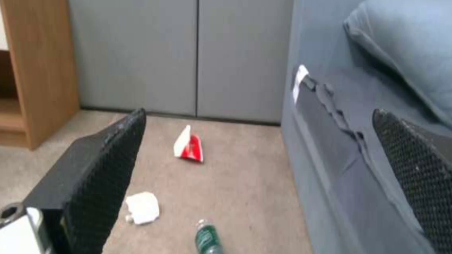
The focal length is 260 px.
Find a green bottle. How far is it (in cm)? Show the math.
Pixel: (209, 247)
Edge pixels: (198, 253), (222, 247)
Span in the image = √((222 - 198)² + (253 - 247)²) = 25 px
True span ≈ 5.9 cm
Distance = focal length · true span / span in the image = 260 · 5.9 / 25 = 61.4 cm
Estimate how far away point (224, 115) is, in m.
1.245
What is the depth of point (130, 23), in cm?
114.4
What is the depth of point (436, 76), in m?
0.539
